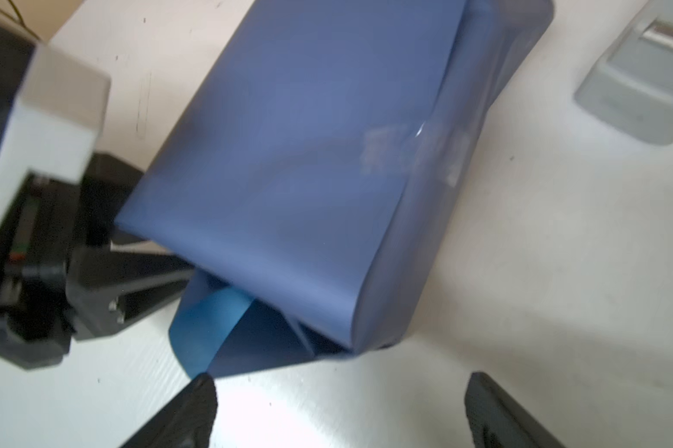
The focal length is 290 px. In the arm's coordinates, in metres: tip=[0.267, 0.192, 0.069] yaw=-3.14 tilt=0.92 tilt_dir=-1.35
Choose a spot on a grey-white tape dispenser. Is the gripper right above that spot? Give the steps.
Grey-white tape dispenser: at (671, 61)
Going straight down, the gripper lands at: (372, 381)
Gap right in the image ≈ 0.144 m
Gap up in the image ≈ 0.122 m
Image right, in the arm's axes = (cos(yaw), sin(yaw)) = (cos(-3.14), sin(-3.14)) = (-1.000, -0.002)
Image up, in the arm's axes = (-sin(yaw), cos(yaw)) = (0.002, -1.000)
Move = gap right · image right + gap up · image up = 0.144 · (-1.000, -0.002) + 0.122 · (0.002, -1.000) = (-0.144, -0.122) m
Goal = tip + move = (0.267, 0.192) + (-0.144, -0.122) = (0.123, 0.070) m
Length of the move = √((-0.144)² + (-0.122)²) = 0.189 m
Lined up (within 0.02 m)? 0.189 ≥ 0.02, so no
